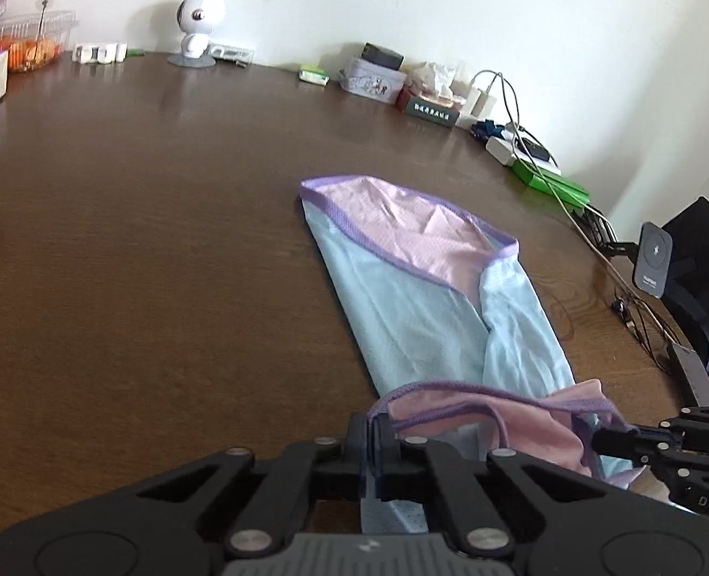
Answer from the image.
Where along the depth axis is point (175,374), counting from the camera? Tell me briefly.
About 7.1 inches from the camera.
How far are the table at (127,280) and point (175,374) from each other? Tell me briefly.
Straight line: 2.8 inches.
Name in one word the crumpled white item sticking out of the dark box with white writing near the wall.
Tissue
What is the depth value of the table at (127,280)? Tell me briefly.
Somewhere near 8.3 inches.
Estimate the distance between the camera and point (514,323). Answer in a sentence.
Point (514,323) sits about 12.0 inches away.
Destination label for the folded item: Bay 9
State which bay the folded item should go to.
The folded item should go to Bay 9.
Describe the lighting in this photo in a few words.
Bright and fairly soft
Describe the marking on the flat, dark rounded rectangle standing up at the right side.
It has a lightning bolt symbol inside a circle.
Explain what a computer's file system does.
A file system organizes how data is stored, named and retrieved on a storage device.
